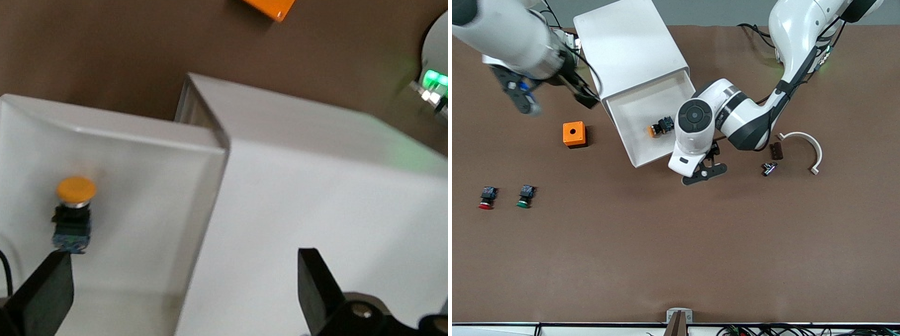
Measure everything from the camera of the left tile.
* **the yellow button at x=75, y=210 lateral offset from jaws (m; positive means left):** +0.126
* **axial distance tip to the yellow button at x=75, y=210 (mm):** 224
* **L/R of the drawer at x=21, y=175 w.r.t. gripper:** left
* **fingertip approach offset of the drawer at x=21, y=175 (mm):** 230
